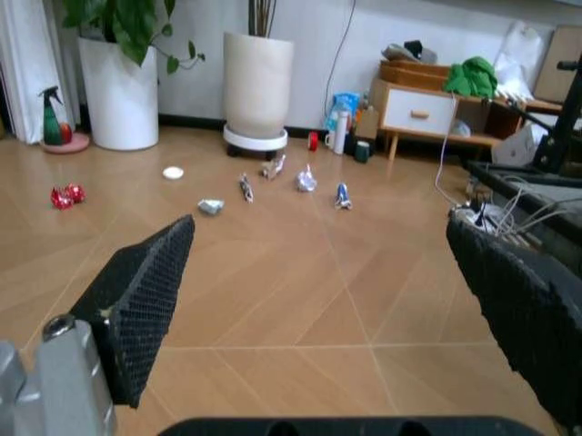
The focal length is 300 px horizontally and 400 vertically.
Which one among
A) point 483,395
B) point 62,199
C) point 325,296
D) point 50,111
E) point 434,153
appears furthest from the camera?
point 434,153

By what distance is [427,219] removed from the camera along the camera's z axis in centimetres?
140.6

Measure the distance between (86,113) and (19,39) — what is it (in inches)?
18.36

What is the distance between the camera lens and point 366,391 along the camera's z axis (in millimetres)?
663

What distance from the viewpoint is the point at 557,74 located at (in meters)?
2.229

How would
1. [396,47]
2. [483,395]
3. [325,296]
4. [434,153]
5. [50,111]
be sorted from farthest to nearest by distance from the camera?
[434,153] > [396,47] > [50,111] > [325,296] > [483,395]

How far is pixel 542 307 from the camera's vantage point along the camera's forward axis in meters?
0.076

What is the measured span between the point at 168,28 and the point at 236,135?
0.562 metres

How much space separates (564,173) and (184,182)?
2216 millimetres

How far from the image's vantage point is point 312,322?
806 millimetres

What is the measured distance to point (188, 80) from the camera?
204.0 centimetres

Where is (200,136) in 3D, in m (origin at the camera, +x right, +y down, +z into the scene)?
(-0.595, -0.424, 1.999)

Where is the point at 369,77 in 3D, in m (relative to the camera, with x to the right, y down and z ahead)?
(0.615, -0.790, 2.163)

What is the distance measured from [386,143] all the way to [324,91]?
556 millimetres

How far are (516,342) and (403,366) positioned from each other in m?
0.724

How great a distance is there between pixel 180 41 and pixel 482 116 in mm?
2341

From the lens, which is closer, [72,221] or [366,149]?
[72,221]

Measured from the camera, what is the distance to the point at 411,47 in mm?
1925

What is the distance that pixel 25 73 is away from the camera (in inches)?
56.81

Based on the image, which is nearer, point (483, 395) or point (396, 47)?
point (483, 395)

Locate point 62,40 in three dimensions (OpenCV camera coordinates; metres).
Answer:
(-1.251, -0.745, 1.602)

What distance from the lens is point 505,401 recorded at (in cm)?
68.4

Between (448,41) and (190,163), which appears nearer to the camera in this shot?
(190,163)
